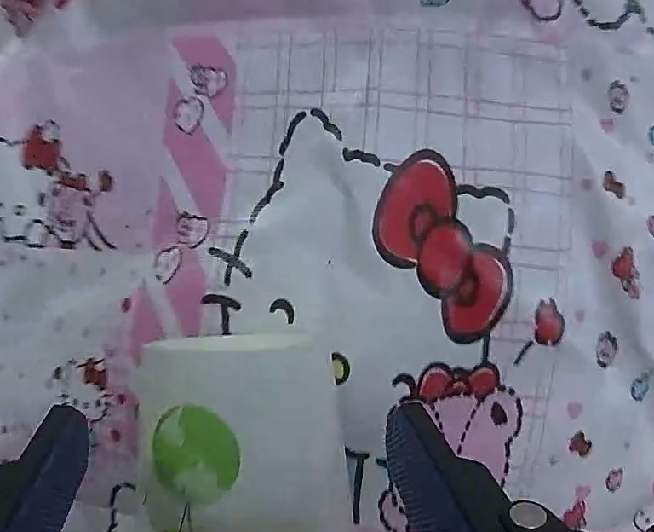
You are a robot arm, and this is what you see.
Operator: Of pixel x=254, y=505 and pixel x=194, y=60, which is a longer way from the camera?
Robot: Pixel x=194, y=60.
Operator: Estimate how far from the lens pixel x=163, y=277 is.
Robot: 17.8 centimeters.
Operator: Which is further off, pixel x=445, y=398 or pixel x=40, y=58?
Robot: Pixel x=40, y=58.
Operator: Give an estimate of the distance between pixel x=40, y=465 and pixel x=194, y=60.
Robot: 15.0 centimeters.
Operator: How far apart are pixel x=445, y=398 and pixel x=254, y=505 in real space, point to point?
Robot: 7.6 centimeters.
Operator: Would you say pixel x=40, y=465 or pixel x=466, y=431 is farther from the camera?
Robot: Pixel x=466, y=431.
